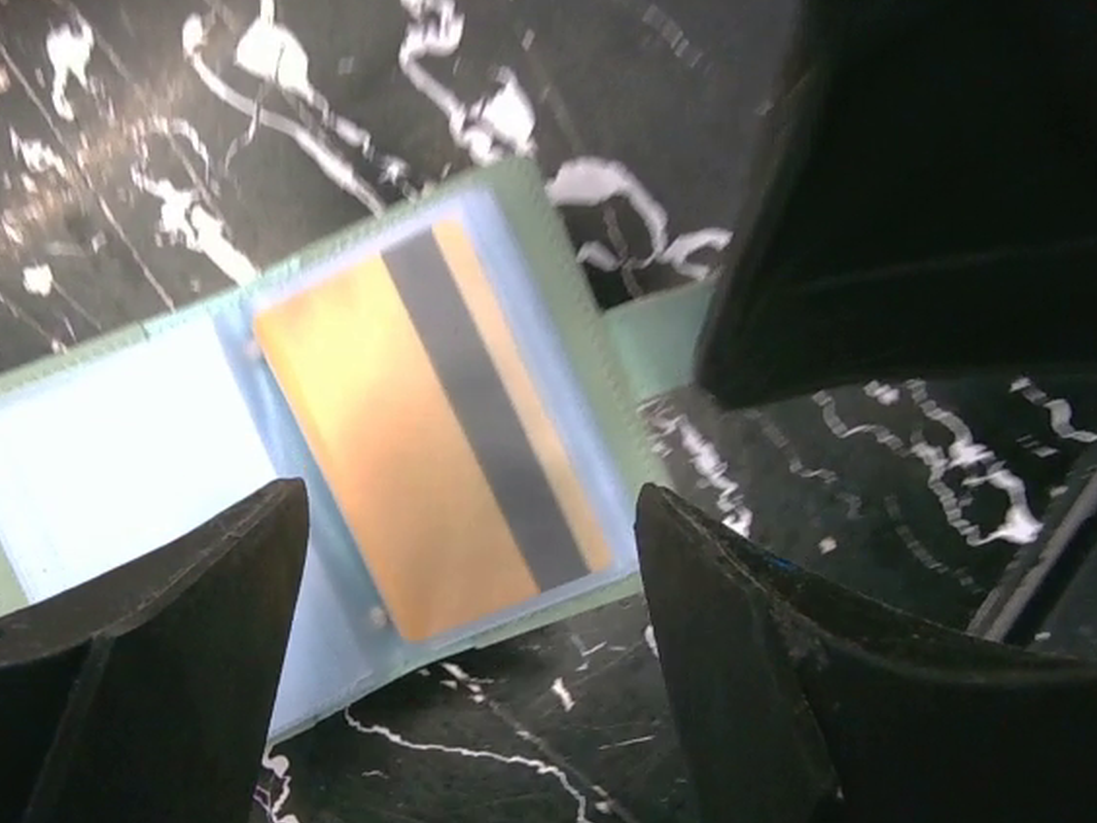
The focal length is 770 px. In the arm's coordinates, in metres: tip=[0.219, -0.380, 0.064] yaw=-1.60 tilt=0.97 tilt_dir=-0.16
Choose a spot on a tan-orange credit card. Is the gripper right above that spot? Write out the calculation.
Tan-orange credit card: pixel (430, 432)
Going straight down, the gripper lands at: (452, 498)
Gap right in the image ≈ -0.005 m
Gap up in the image ≈ 0.015 m
Image right, in the arm's axes = (cos(yaw), sin(yaw)) = (cos(-1.60), sin(-1.60)) = (-0.029, -1.000)
Image up, in the arm's axes = (-sin(yaw), cos(yaw)) = (1.000, -0.029)
Move = gap right × image right + gap up × image up = -0.005 × (-0.029, -1.000) + 0.015 × (1.000, -0.029) = (0.015, 0.005) m
New position = tip + move = (0.219, -0.380) + (0.015, 0.005) = (0.234, -0.375) m
Length of the move = √(0.015² + 0.005²) = 0.016 m
Lined up (within 0.02 m)? 0.016 < 0.02, so yes
